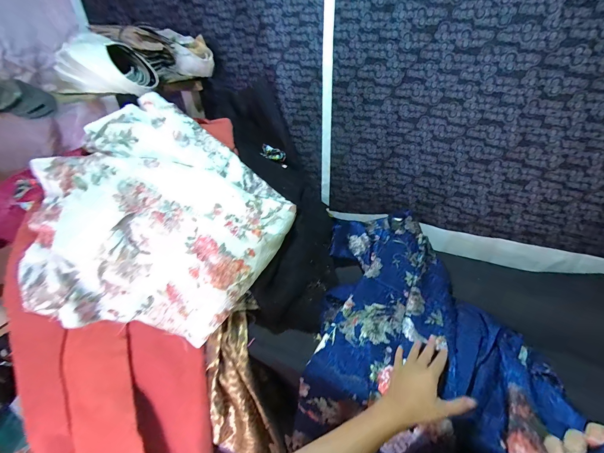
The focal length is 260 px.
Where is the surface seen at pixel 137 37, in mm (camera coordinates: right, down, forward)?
(-441, -507, 700)

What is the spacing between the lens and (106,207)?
0.47m

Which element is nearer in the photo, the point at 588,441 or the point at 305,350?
the point at 588,441

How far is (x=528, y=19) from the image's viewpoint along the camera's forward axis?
1.865 feet

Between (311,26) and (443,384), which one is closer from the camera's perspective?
(443,384)

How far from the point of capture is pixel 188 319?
21.01 inches

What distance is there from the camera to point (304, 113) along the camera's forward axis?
844mm

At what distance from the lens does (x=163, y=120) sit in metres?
0.58

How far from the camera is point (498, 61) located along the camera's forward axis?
24.54 inches

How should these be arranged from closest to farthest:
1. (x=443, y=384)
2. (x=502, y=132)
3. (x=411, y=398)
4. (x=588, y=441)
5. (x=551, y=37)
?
(x=588, y=441) < (x=411, y=398) < (x=443, y=384) < (x=551, y=37) < (x=502, y=132)

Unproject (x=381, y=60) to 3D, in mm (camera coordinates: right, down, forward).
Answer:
(216, -454, 713)

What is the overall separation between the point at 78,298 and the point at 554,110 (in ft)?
3.58

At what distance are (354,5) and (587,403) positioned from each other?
3.581 feet

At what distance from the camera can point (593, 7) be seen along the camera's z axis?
0.53 metres

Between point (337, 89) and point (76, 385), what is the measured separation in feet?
3.09

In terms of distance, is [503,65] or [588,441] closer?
[588,441]

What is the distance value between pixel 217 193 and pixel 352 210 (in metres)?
0.57

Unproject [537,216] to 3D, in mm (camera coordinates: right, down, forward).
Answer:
(692, -29, 766)

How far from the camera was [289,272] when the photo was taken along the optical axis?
1.956ft

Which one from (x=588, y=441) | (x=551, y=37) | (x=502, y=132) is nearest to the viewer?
(x=588, y=441)

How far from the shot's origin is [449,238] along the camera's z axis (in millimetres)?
957

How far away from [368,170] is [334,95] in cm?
26.4

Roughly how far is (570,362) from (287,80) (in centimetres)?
107.0
